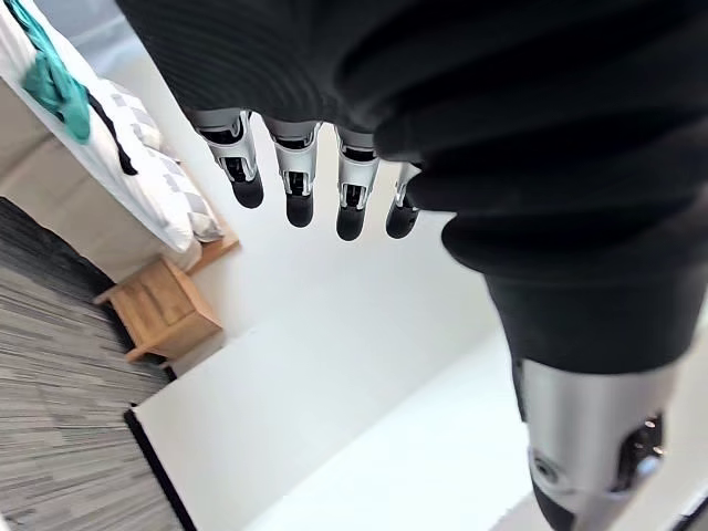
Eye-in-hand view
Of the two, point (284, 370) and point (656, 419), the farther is point (284, 370).
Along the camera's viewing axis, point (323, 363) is 1.44 m out.
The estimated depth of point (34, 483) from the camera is 0.80 m.
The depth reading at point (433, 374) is 1.38 m.
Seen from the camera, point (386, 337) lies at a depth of 1.45 m.
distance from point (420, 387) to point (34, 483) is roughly 1.17 m
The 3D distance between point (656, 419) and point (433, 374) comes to 1.40 m.
